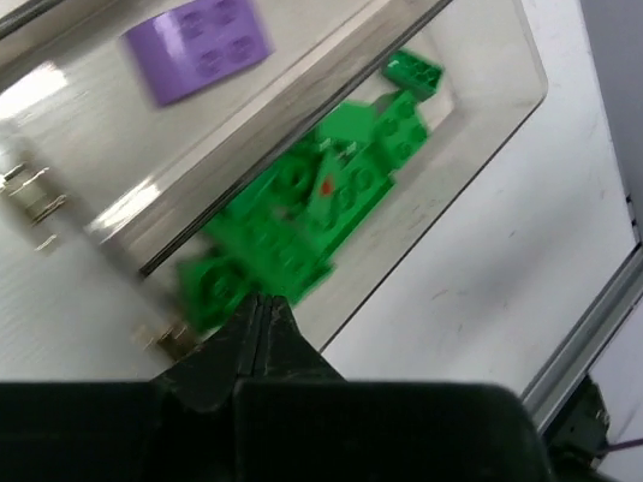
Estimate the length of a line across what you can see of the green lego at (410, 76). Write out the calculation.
Real size ≈ 2.1 cm
Edge pixels: (403, 88), (423, 58)
Size in pixels = √((423 - 403)² + (88 - 58)²) = 36 px
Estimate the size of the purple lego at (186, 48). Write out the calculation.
Real size ≈ 5.5 cm
Edge pixels: (142, 69), (256, 16)
Size in pixels = √((256 - 142)² + (69 - 16)²) = 126 px
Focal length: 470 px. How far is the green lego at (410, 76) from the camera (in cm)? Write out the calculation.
Distance = focal length · real size / size in pixels = 470 · 2.1 / 36 = 27.4 cm
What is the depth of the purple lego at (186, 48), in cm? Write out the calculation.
Distance = focal length · real size / size in pixels = 470 · 5.5 / 126 = 20.5 cm
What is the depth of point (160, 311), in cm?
22.6
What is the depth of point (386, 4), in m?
0.26
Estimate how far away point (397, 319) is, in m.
0.31
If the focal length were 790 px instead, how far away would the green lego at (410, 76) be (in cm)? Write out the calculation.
Distance = focal length · real size / size in pixels = 790 · 2.1 / 36 = 46.1 cm
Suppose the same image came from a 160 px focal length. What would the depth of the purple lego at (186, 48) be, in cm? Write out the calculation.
Distance = focal length · real size / size in pixels = 160 · 5.5 / 126 = 7.0 cm
